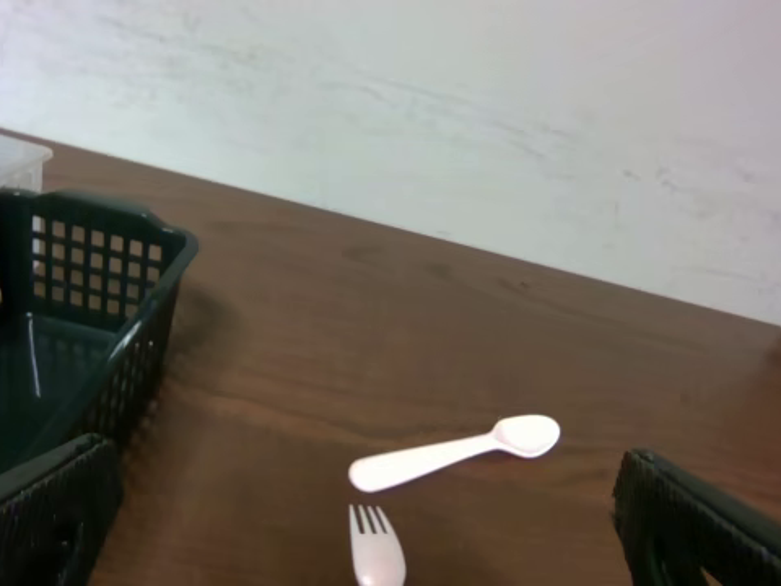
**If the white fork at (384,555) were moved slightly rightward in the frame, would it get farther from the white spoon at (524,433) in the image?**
no

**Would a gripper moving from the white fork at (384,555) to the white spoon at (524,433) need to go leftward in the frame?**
no

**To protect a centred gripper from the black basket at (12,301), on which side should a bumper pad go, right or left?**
left

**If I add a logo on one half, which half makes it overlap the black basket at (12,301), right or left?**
left

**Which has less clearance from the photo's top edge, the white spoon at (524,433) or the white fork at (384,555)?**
the white spoon

